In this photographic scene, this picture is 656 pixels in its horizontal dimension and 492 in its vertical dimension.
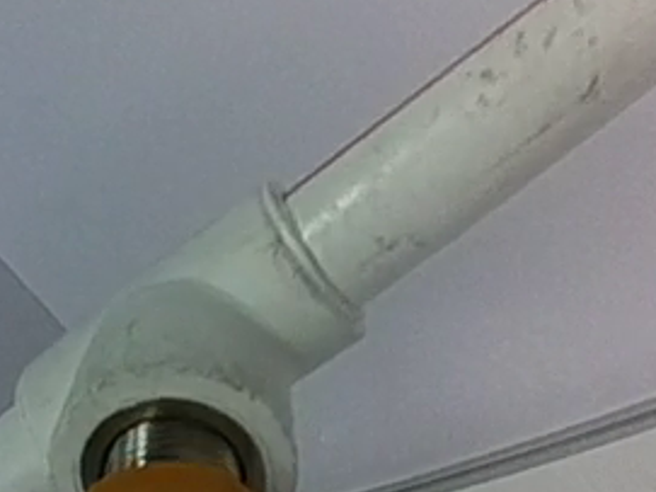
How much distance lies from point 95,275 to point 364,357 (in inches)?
9.88

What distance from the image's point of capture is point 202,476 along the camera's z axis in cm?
10.3

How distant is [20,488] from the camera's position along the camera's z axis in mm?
135

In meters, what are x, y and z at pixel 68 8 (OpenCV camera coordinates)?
(-0.188, -0.181, 0.588)

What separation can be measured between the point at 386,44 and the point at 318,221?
0.45 meters

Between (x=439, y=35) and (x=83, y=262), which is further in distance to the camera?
(x=83, y=262)

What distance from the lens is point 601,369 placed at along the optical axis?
649 mm

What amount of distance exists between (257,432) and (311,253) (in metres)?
0.03

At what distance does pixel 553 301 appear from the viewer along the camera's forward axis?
0.63 m

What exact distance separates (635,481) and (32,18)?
1.844ft

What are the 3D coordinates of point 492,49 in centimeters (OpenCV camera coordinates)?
(2.5, -2.9, 12.3)

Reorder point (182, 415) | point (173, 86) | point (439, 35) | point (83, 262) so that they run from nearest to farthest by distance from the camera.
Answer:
point (182, 415) < point (439, 35) < point (173, 86) < point (83, 262)

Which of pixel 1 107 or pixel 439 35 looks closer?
pixel 439 35

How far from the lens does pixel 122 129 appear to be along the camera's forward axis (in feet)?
2.10

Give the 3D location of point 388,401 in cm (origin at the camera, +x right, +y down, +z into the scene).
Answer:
(5.5, 13.5, 73.0)

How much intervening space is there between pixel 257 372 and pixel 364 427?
651 mm

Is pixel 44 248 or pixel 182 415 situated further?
pixel 44 248

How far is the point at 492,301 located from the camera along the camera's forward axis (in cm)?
64.2

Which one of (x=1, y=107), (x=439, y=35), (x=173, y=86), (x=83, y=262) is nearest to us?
(x=439, y=35)

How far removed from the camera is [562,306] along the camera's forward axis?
2.055 feet

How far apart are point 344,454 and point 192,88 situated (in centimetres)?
38.0

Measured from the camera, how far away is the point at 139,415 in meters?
0.12

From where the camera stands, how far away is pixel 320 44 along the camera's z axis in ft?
1.84
